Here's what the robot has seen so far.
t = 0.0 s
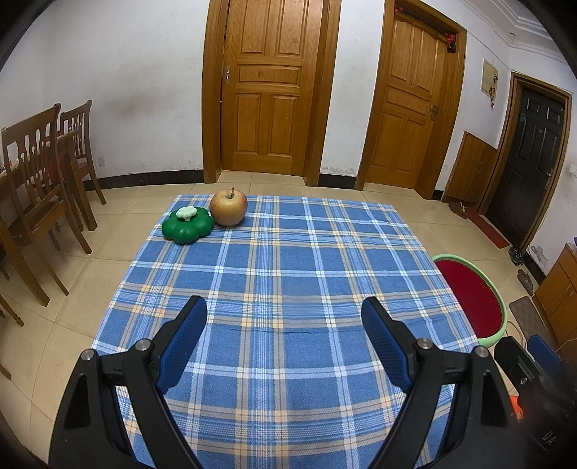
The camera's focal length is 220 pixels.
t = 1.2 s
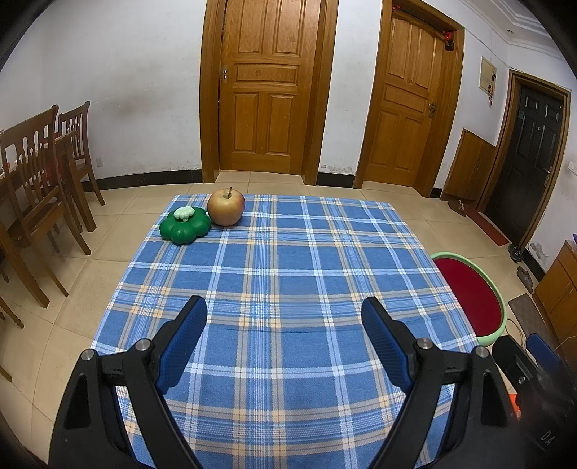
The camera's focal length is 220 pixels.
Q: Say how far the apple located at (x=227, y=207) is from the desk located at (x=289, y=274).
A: Looks like 15.7 cm.
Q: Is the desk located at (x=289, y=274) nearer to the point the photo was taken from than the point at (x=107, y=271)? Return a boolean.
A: true
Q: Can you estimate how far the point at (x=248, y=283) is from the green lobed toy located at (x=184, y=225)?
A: 15.6 cm
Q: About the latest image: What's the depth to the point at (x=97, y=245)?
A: That's 107.4 cm.
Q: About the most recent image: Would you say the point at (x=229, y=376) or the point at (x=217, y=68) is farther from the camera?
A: The point at (x=217, y=68) is further away.
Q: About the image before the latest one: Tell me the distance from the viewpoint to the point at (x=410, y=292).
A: Depth: 30.7 cm.
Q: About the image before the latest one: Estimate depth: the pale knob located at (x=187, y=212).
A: It's roughly 35.7 cm from the lens.
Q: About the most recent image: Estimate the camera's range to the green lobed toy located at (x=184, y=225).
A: Close to 35.0 cm.
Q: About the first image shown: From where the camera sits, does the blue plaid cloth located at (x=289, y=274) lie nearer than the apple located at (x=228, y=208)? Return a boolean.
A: true
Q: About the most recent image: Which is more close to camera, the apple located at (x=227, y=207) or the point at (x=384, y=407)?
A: The point at (x=384, y=407), it seems.
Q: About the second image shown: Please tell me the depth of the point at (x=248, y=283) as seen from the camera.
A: Depth: 30.0 cm.
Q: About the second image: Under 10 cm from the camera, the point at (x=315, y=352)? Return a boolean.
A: false
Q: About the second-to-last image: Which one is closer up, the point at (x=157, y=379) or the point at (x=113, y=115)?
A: The point at (x=157, y=379).
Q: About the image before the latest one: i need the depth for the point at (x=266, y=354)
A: Somewhere near 21.9 cm.
